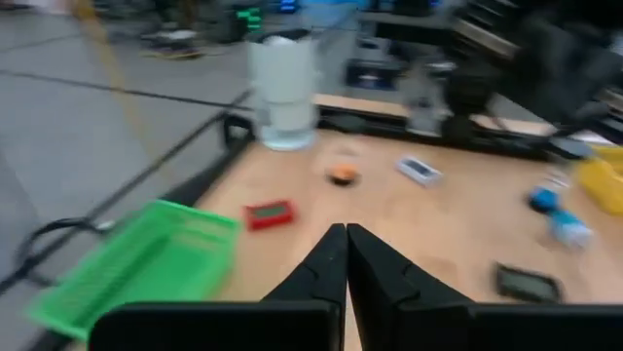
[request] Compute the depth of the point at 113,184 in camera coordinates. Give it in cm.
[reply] 177.4 cm
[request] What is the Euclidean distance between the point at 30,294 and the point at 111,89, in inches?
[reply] 89.5 in
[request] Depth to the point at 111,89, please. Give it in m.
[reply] 2.912 m
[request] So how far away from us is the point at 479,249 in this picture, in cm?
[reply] 38.9 cm
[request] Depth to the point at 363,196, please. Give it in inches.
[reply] 18.4 in
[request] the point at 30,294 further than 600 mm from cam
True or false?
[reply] True
